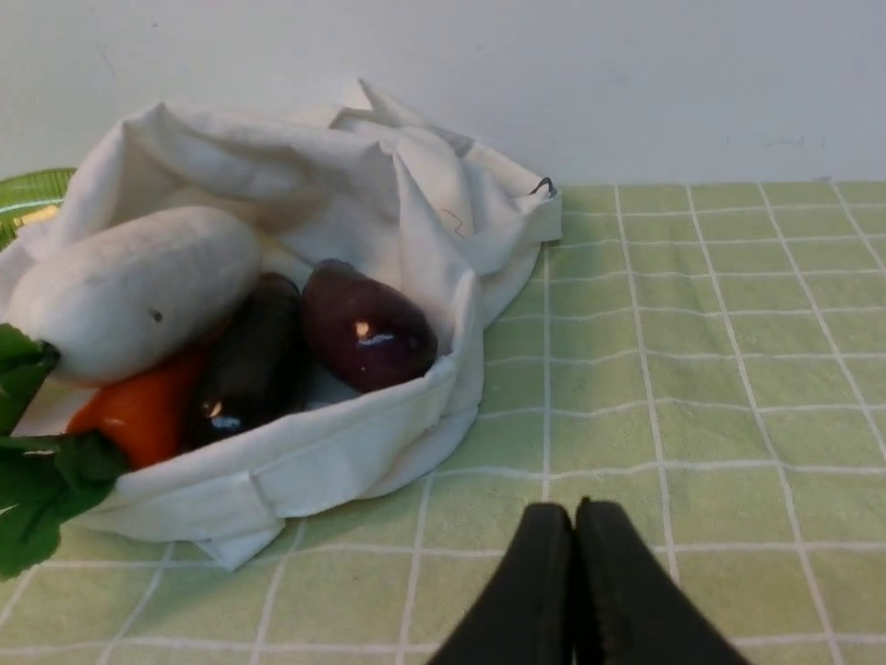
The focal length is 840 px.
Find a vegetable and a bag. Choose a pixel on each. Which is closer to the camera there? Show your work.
Vegetable: at (370, 338), depth ≈ 32.3 cm
Bag: at (375, 190), depth ≈ 40.5 cm
Comparison: 32.3 < 40.5
Closer: vegetable
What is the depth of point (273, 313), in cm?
37.6
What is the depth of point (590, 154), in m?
0.582
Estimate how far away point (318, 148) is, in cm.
38.4
